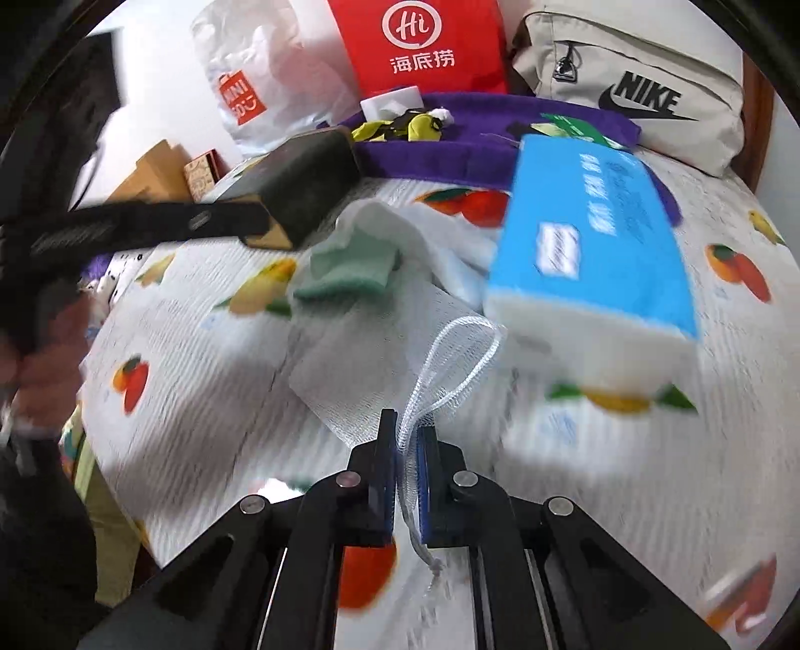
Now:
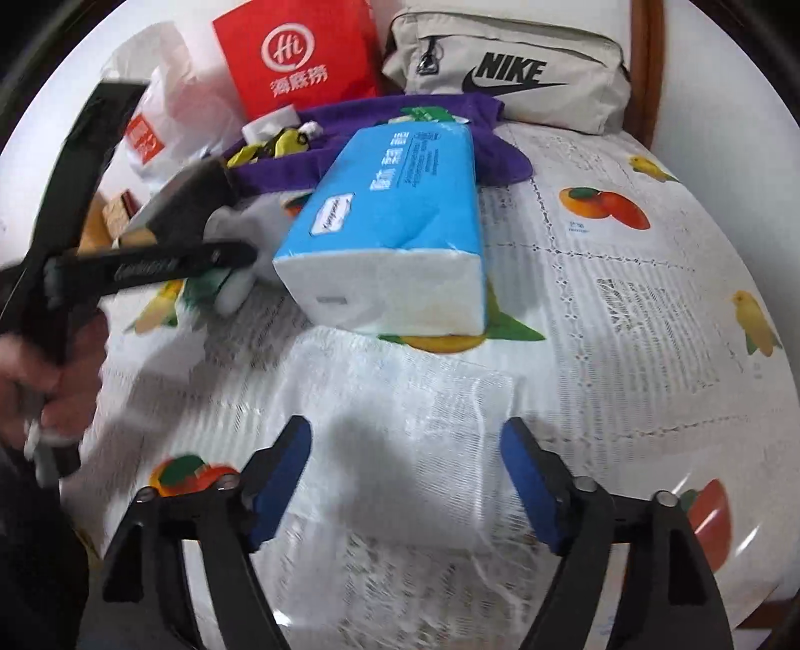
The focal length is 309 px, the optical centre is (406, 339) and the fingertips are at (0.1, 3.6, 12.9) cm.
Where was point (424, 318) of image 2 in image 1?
[615, 378]
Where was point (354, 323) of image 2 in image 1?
[541, 368]
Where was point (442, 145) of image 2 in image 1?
[639, 187]
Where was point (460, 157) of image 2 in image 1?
[659, 209]
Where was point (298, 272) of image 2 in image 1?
[521, 312]
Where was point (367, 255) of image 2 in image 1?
[608, 319]
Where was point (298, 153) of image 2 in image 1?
[436, 141]
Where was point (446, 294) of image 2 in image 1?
[650, 365]
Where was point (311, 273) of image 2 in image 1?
[534, 317]
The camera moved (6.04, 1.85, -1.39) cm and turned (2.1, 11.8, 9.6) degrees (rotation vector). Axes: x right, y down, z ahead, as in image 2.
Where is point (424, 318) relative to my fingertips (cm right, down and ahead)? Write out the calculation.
In image 1: (615, 378)
Lens distortion: too large to triangulate
Depth ≈ 14.0 cm
Right of the camera = (x − centre x) × depth / focal length = (424 − 406) × 14.0 / 309 = 0.8 cm
Down from the camera = (y − centre y) × depth / focal length = (318 − 339) × 14.0 / 309 = -1.0 cm
From the fingertips = (right, down, depth) − fingertips = (0.8, -1.0, 14.0) − (0.1, 3.6, 12.9) = (0.7, -4.6, 1.1) cm
Between the fingers? no
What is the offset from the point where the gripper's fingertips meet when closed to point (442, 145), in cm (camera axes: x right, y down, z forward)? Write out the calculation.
In image 1: (639, 187)
Lens distortion: too large to triangulate
Depth ≈ 15.2 cm
Right of the camera ≈ 2.1 cm
Down from the camera ≈ -11.2 cm
From the fingertips = (right, down, depth) − fingertips = (2.1, -11.2, 15.2) − (0.1, 3.6, 12.9) = (2.0, -14.8, 2.3) cm
Between the fingers? no
